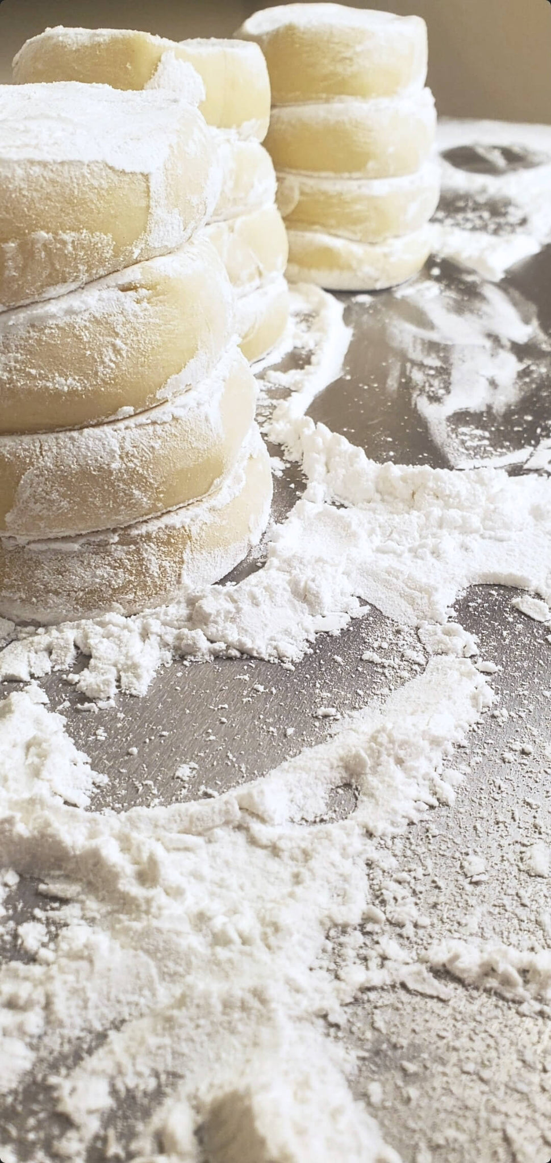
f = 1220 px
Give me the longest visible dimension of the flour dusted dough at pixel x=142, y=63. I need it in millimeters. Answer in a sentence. The real-world length of the flour dusted dough at pixel x=142, y=63 comes to approximately 79 millimeters.
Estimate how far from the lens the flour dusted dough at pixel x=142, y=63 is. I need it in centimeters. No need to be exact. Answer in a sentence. The flour dusted dough at pixel x=142, y=63 sits 38 centimeters from the camera.
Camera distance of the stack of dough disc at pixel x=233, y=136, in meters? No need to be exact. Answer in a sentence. The estimated depth of the stack of dough disc at pixel x=233, y=136 from the camera is 0.43 meters.
